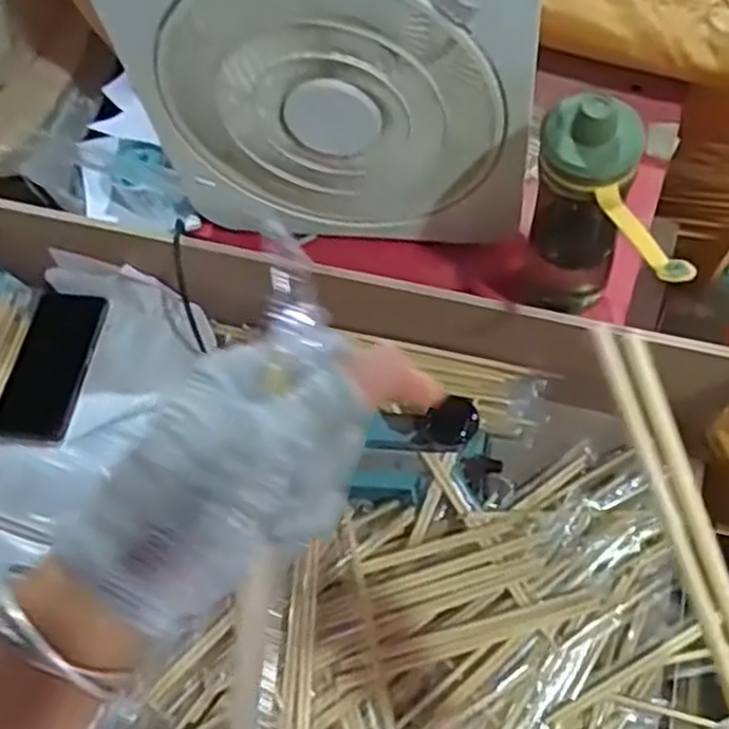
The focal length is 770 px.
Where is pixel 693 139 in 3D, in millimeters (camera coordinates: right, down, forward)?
(372, -253, 845)

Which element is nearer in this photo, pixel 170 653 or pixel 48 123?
pixel 170 653

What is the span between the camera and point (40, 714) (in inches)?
10.23

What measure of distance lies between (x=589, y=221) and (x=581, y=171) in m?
0.085

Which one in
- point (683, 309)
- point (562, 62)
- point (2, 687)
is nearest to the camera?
point (2, 687)

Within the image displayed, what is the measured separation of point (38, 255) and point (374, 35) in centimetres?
46.5

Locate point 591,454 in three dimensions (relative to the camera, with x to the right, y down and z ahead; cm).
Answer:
(22.9, 9.1, 75.9)

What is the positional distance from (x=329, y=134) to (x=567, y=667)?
0.507m

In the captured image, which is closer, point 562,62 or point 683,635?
point 683,635

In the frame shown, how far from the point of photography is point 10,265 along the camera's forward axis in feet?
2.863

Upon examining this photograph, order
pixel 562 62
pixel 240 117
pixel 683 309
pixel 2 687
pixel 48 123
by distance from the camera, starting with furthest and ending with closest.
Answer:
pixel 48 123, pixel 683 309, pixel 562 62, pixel 240 117, pixel 2 687

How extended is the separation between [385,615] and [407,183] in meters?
0.386

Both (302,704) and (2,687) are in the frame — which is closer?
(2,687)

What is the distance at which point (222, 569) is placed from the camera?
0.889 ft

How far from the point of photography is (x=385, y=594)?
0.699 metres

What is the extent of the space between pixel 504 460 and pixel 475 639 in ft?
0.591

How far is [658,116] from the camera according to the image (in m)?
0.822

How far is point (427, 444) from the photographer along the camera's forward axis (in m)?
0.688

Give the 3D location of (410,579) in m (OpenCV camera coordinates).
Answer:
(0.043, 0.196, 0.701)

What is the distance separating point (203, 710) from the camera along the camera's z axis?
2.346ft

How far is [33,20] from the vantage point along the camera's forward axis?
137.6 cm

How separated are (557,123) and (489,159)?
0.112 m

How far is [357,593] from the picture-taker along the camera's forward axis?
0.701 meters
